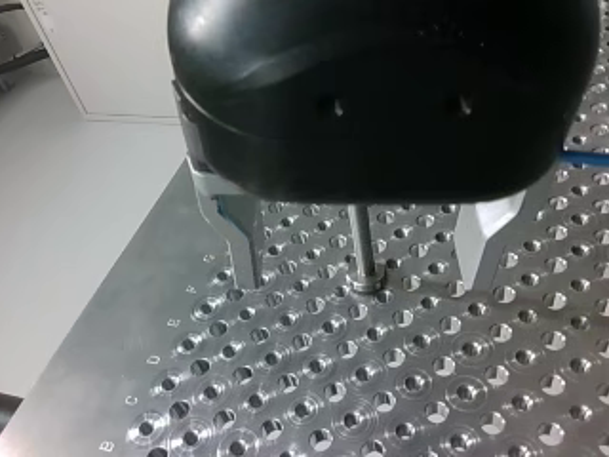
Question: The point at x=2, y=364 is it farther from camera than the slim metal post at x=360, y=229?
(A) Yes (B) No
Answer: (A) Yes

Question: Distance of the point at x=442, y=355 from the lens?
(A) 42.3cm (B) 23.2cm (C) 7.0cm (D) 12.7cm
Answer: (B) 23.2cm

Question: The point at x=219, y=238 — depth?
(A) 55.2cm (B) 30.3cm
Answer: (B) 30.3cm

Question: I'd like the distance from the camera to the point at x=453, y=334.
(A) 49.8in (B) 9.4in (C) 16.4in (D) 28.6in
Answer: (B) 9.4in

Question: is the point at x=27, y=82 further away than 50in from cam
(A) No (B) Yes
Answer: (B) Yes

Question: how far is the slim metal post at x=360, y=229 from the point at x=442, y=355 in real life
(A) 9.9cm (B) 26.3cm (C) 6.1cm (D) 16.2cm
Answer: (C) 6.1cm

